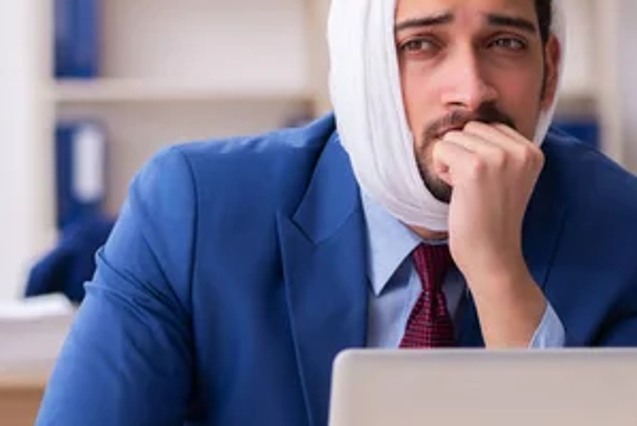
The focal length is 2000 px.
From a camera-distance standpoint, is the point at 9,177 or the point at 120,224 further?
the point at 9,177

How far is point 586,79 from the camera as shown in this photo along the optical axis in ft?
18.8

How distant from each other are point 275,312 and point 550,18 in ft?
1.28

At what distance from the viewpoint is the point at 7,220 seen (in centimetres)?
565

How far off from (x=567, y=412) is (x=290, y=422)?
610 millimetres

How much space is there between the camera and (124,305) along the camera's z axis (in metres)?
1.83

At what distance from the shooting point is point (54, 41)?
18.0ft

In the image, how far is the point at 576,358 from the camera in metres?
1.25

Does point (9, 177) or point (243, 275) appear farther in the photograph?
point (9, 177)

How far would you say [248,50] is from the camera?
18.7 feet

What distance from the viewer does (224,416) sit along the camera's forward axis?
1847 millimetres

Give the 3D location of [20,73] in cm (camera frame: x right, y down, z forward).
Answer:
(-84, -39, 565)

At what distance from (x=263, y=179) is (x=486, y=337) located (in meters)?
0.27

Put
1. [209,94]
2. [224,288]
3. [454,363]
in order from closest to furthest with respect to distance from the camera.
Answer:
[454,363], [224,288], [209,94]

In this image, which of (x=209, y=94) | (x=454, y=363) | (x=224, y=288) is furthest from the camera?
(x=209, y=94)

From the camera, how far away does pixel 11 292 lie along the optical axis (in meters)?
5.67

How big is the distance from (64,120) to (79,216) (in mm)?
313

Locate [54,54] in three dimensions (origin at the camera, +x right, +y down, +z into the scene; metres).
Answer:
(-0.72, -0.43, 5.49)

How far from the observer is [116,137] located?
5633 millimetres

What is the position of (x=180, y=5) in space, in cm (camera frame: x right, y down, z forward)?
(-39, -59, 567)

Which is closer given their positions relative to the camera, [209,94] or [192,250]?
[192,250]

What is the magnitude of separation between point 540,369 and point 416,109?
0.62 m

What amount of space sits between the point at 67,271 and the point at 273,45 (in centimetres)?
206
